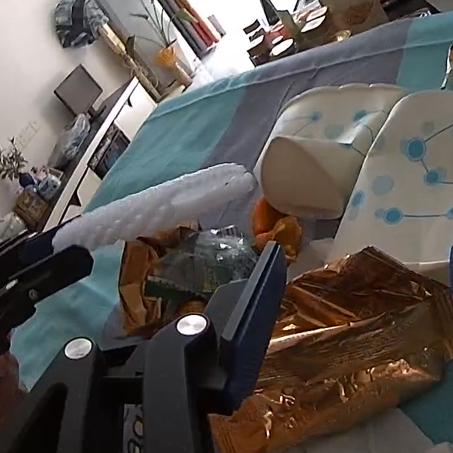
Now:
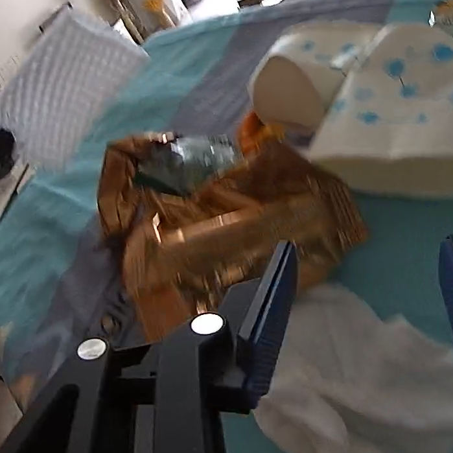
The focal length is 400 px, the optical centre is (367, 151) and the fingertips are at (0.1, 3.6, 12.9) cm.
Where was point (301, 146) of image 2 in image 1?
[322, 240]
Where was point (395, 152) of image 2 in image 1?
[426, 259]
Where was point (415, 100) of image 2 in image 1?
[442, 189]
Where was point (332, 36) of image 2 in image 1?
[341, 102]
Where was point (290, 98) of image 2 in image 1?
[300, 183]
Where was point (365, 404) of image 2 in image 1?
out of view
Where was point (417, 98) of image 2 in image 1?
[444, 186]
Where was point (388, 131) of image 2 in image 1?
[416, 231]
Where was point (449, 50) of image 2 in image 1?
out of view
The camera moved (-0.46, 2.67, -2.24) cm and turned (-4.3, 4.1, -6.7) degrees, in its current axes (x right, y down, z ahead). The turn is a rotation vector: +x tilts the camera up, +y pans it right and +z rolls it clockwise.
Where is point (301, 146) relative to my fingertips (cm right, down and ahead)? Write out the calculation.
Same point in image 1: (322, 240)
Lens distortion: small
Without the rotation = (322, 240) rotated by (4.3, -4.1, 6.7) degrees = (285, 202)
Disparity in y = 202 − 146 = 56 px
Pixels from centre = 202 − 151 = 51 px
Depth = (focal length × move down − pixels from centre × move ahead) ÷ disparity = (400 × 2.67 − 51 × (-2.24)) ÷ 56 = (1068 − (-114.24)) ÷ 56 = 1182.24 ÷ 56 = 21.1 cm
Right of the camera = (x − centre x) × depth ÷ focal length = (301 − 367) × 21.1 ÷ 400 = -3.5 cm
Down from the camera = (y − centre y) × depth ÷ focal length = (146 − 151) × 21.1 ÷ 400 = -0.3 cm
Offset = (right, down, depth) − fingertips = (-3.5, -0.3, 21.1) − (0.1, 3.6, 12.9) = (-3.6, -3.9, 8.2) cm
Between the fingers? no
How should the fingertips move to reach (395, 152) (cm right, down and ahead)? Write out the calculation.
Same point in image 1: (426, 259)
Lens distortion: small
Without the rotation = (426, 259) rotated by (4.3, -4.1, 6.7) degrees = (385, 231)
Disparity in y = 231 − 152 = 79 px
Pixels from centre = 231 − 151 = 80 px
Depth = (focal length × move down − pixels from centre × move ahead) ÷ disparity = (400 × 2.67 − 80 × (-2.24)) ÷ 79 = (1068 − (-179.2)) ÷ 79 = 1247.2 ÷ 79 = 15.8 cm
Right of the camera = (x − centre x) × depth ÷ focal length = (395 − 367) × 15.8 ÷ 400 = 1.1 cm
Down from the camera = (y − centre y) × depth ÷ focal length = (152 − 151) × 15.8 ÷ 400 = 0.0 cm
Offset = (right, down, depth) − fingertips = (1.1, 0.0, 15.8) − (0.1, 3.6, 12.9) = (1.0, -3.6, 2.9) cm
Between the fingers? no
